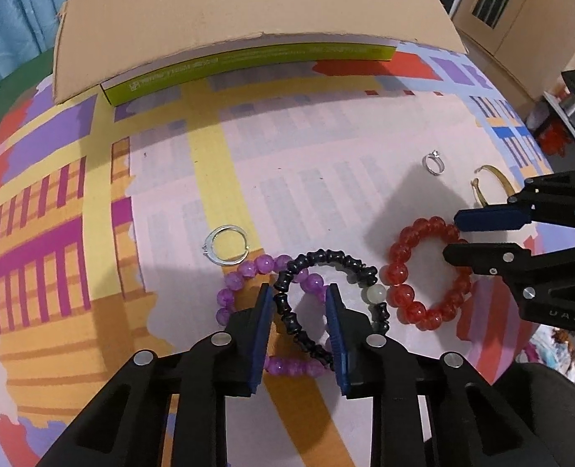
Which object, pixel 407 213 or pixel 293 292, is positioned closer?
pixel 293 292

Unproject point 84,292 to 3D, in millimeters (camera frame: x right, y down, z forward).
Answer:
(-126, 37, 119)

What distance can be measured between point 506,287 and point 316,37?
27.9 centimetres

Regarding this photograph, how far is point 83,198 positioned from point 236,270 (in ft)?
0.415

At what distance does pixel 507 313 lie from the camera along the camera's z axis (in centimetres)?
14.4

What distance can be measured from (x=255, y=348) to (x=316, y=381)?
0.213 feet

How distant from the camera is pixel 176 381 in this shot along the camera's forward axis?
0.065 meters

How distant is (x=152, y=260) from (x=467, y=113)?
34.6cm

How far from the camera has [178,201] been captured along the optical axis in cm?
14.7

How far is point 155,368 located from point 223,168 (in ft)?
0.413

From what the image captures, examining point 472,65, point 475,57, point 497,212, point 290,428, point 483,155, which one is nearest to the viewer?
point 290,428

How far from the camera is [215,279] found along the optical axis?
134 millimetres

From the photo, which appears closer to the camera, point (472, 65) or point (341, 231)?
point (341, 231)

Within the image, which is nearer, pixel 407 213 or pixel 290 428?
pixel 290 428

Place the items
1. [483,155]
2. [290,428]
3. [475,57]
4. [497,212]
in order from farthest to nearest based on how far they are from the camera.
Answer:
[475,57]
[483,155]
[497,212]
[290,428]

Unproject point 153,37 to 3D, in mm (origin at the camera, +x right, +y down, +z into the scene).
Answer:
(-69, -98, 87)

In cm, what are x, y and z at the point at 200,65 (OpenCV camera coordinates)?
(-7.6, -14.4, 17.7)

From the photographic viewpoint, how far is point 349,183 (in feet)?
0.541

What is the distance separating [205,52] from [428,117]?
0.214 metres

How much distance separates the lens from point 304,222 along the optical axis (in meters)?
0.151

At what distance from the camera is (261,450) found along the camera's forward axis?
0.102 metres

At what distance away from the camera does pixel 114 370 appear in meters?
0.107

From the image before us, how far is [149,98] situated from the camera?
0.177m
